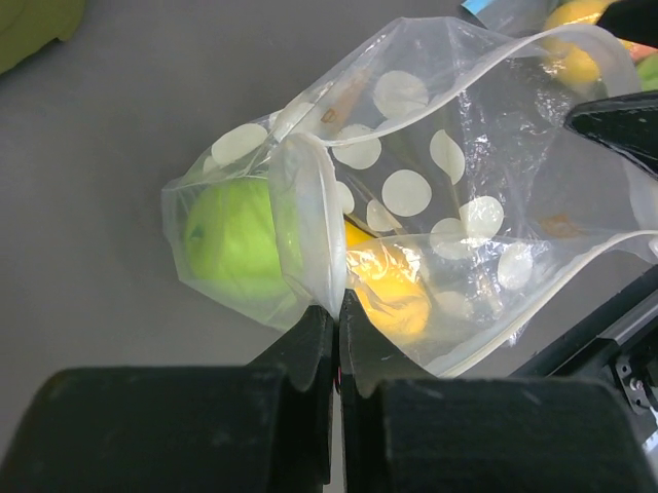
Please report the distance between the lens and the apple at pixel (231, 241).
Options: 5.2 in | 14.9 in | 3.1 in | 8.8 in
8.8 in
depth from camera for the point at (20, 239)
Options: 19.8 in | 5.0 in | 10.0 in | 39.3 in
10.0 in
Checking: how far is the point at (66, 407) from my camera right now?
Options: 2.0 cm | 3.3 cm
3.3 cm
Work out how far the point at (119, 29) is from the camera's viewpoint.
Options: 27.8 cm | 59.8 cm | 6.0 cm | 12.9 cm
27.8 cm
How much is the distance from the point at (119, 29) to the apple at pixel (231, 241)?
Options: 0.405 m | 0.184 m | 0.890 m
0.184 m
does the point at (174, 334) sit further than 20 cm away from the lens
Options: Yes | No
Yes
